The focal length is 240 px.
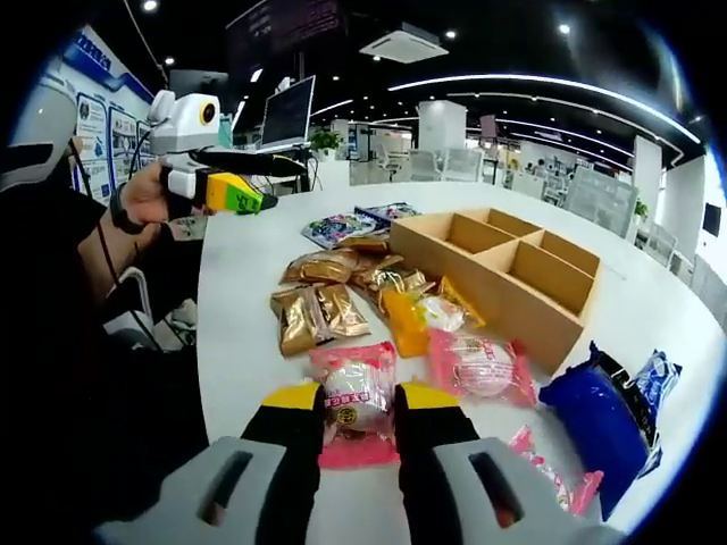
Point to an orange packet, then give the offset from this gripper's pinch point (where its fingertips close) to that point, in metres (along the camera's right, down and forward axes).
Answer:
(404, 319), offset (0.019, -0.026, 0.034)

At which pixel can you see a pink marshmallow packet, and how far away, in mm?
(357, 393), 98 mm

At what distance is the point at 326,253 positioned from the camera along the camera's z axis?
245 millimetres

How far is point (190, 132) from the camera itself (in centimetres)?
17.2

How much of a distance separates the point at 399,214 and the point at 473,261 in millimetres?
217

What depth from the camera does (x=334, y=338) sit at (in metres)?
0.154

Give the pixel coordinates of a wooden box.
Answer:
(511,270)

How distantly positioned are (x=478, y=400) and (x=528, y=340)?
59 mm

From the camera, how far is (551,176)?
3621 mm

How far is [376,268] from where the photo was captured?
0.214 m

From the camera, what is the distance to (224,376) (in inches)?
5.05

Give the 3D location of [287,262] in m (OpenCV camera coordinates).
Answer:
(-0.083, -0.016, 0.265)

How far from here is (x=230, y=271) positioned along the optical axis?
0.248m

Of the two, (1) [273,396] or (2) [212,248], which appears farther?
(2) [212,248]

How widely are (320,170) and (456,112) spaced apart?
4.546 metres

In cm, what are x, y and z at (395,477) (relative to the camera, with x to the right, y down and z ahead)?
(1.6, 9.3, 8.1)

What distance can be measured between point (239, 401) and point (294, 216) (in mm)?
366

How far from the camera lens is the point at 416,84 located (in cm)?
362.5

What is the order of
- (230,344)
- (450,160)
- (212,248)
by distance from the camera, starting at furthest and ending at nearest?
(450,160), (212,248), (230,344)

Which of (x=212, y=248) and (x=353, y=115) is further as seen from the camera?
(x=353, y=115)
